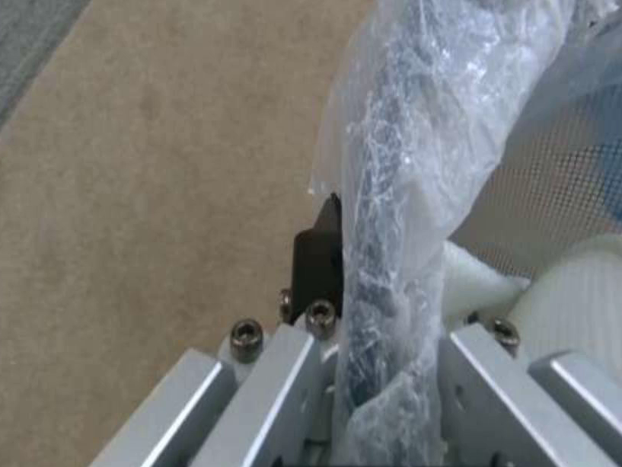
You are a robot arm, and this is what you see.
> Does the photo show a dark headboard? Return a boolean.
False
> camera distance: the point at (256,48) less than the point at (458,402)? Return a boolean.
False
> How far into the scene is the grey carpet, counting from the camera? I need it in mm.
528 millimetres.
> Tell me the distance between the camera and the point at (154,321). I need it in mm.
410 millimetres.
